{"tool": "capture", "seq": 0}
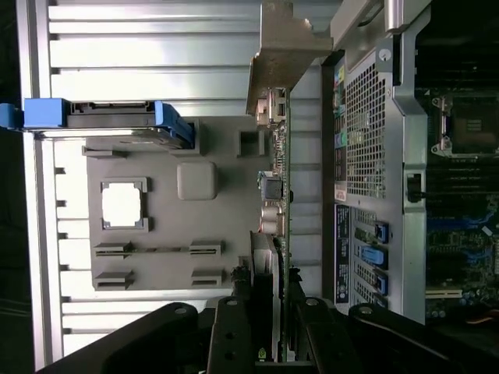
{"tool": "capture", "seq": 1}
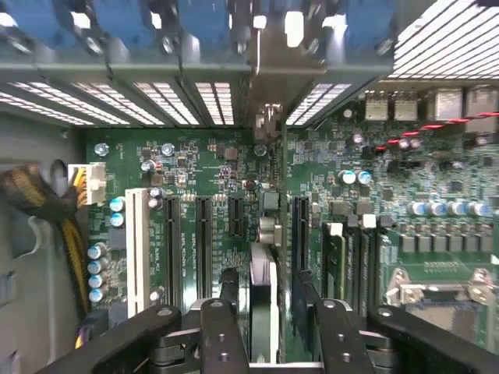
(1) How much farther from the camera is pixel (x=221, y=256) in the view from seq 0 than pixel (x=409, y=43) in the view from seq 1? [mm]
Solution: 256
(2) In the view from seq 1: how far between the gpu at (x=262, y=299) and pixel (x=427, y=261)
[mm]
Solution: 135
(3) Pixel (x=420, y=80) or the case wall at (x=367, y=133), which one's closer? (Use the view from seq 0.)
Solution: case wall at (x=367, y=133)
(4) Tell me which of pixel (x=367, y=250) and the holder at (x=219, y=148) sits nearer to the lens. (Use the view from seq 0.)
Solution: pixel (x=367, y=250)
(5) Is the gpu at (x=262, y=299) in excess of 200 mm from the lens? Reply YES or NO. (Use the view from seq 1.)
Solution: NO.
